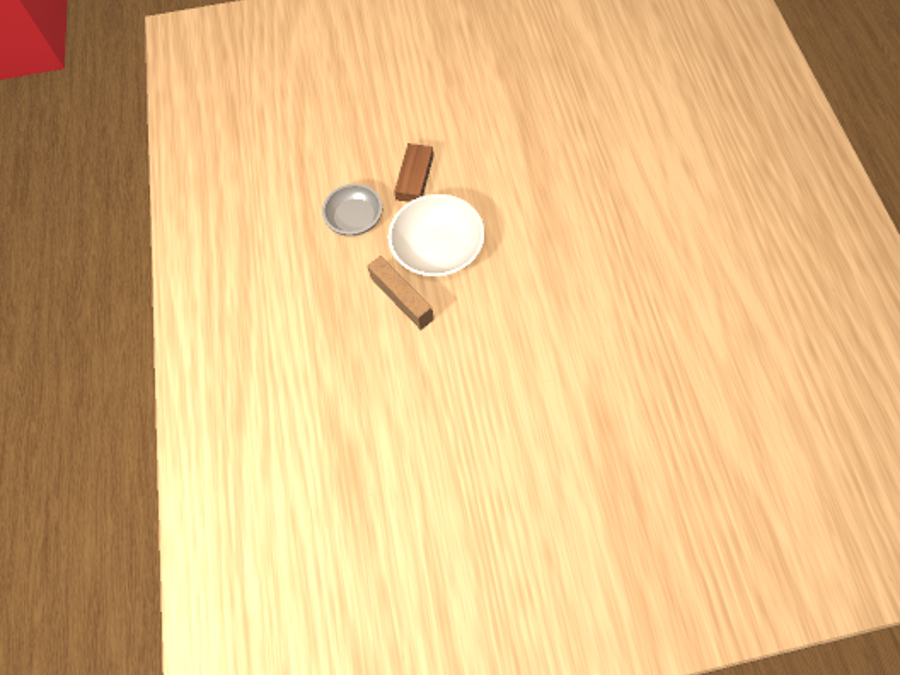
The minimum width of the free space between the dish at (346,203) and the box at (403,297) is 4 centimetres.
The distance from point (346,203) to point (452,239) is 12 centimetres.
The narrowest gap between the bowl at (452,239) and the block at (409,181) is 1 centimetre.
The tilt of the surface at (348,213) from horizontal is 0°.
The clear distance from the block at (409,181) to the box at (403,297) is 8 centimetres.
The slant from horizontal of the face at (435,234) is 0°.
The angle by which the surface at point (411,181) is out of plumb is 89°.
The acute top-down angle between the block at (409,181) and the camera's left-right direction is 78°.
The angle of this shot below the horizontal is 65°.
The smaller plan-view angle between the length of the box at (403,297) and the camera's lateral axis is 49°.
